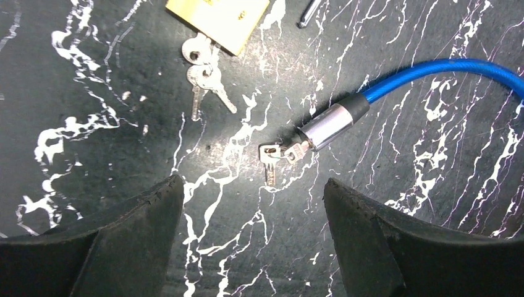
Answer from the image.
Prompt: how far is the brass padlock in front of gripper along the direction its pointing
Roughly is fine.
Response: around 10 cm

Prompt: Align with the brass padlock: left or right?
Response: left

Prompt: can u tell if the key at pixel (268, 150) is left or right of gripper
Response: right

